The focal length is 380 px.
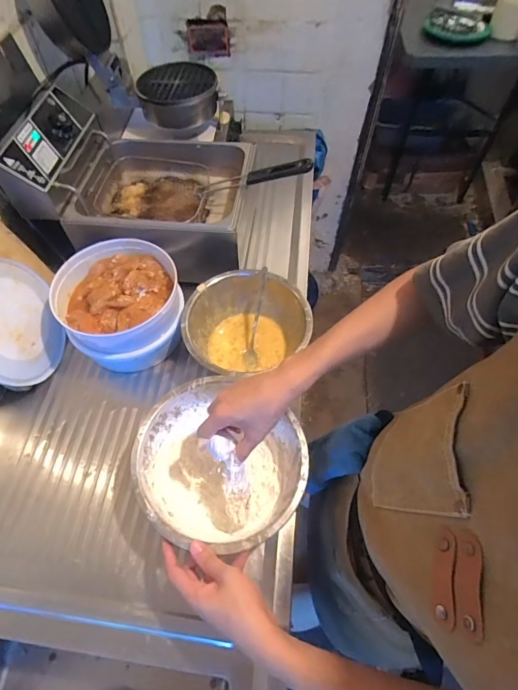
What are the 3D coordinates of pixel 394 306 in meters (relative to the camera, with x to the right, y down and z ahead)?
(0.156, -0.043, 0.455)

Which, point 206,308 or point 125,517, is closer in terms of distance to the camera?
point 125,517

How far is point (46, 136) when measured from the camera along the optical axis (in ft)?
2.221

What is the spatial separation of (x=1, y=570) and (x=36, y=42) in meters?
0.964

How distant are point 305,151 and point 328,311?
0.777 m

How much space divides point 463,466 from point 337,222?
1.377 m

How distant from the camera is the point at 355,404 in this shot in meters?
1.489

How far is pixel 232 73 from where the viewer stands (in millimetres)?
1103

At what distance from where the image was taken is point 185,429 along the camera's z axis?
0.605 meters

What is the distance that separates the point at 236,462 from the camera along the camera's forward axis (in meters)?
0.481

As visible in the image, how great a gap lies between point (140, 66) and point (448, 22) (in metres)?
1.442

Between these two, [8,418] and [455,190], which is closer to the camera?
[8,418]

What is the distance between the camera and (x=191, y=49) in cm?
106.6

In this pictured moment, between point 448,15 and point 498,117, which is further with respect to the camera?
point 498,117

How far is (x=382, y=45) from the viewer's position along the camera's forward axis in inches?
42.88

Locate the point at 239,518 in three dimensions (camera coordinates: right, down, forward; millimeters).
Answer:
(-28, 233, 500)

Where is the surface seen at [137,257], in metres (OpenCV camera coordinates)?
(-0.223, -0.157, 0.682)

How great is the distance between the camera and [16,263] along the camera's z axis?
644mm

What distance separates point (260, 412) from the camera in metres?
0.447

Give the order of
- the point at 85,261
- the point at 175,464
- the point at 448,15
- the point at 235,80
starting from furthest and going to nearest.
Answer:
the point at 448,15 > the point at 235,80 > the point at 85,261 > the point at 175,464

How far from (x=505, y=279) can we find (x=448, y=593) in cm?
24.6

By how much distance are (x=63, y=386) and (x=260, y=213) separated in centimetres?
54.4

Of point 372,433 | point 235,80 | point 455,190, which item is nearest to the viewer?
point 372,433
